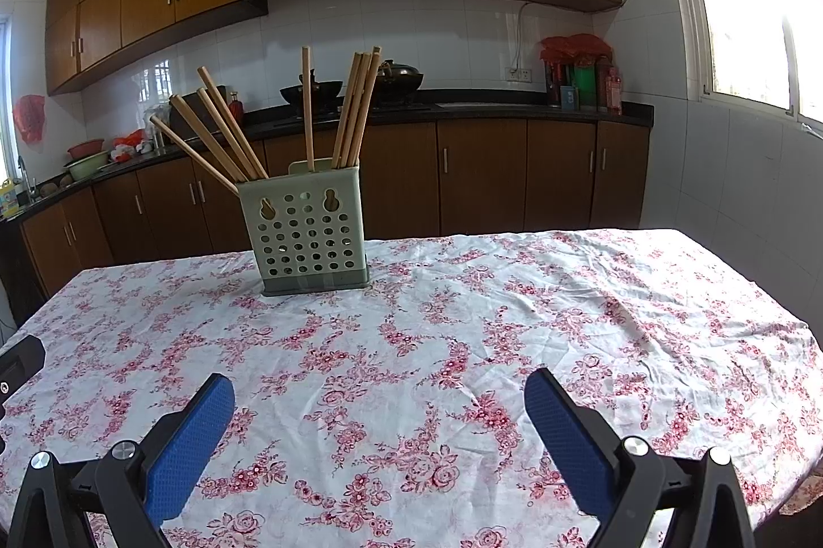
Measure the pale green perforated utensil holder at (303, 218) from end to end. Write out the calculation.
Physical size ≈ 15.6 cm
Opposite edges: (296, 162), (309, 291)
Size in the image = √((309 − 296)² + (291 − 162)²) = 130 px
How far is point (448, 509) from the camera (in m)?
0.17
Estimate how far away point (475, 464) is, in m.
0.20
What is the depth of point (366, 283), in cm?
41.8
